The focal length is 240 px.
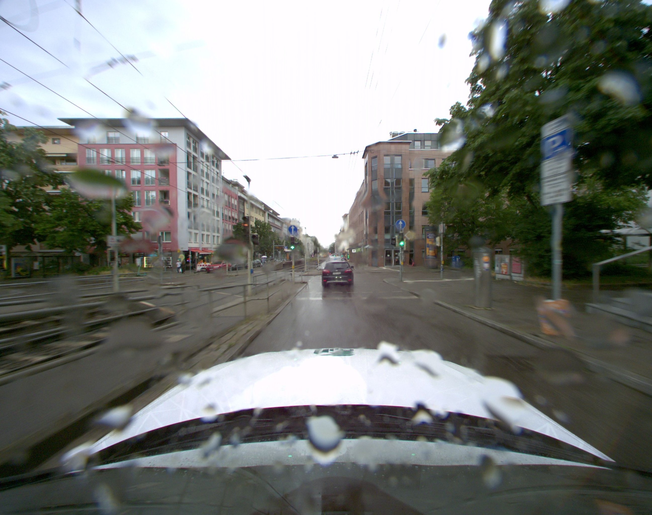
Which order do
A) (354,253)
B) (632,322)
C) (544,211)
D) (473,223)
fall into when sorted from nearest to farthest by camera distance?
1. (632,322)
2. (544,211)
3. (473,223)
4. (354,253)

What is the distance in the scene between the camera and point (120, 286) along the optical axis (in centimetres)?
1172

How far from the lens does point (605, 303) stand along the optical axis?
5683 millimetres

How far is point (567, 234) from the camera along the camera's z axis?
31.6ft

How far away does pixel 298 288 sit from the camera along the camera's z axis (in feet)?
43.1

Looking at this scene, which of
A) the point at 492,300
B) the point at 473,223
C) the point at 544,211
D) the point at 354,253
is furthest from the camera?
the point at 354,253

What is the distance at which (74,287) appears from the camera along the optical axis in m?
11.4

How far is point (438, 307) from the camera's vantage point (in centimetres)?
739

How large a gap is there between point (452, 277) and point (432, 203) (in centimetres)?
1334

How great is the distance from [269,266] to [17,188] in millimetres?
28222

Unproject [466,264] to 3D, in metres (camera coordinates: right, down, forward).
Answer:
(13.95, 0.83, 25.00)

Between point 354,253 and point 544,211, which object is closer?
point 544,211

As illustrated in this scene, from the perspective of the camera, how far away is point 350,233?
71909mm

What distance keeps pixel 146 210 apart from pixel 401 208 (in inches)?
1423

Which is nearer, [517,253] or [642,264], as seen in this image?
[517,253]

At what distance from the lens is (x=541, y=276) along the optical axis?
11399 millimetres

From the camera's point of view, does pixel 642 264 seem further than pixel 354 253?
No

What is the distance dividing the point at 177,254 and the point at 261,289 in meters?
27.8

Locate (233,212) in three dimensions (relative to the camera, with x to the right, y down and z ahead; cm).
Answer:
(-2131, -947, 5354)

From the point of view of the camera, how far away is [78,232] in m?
24.6

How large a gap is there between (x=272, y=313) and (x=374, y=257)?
29787mm

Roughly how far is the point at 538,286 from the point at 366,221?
1170 inches

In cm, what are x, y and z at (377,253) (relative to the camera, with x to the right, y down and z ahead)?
(679, -35, 3505)
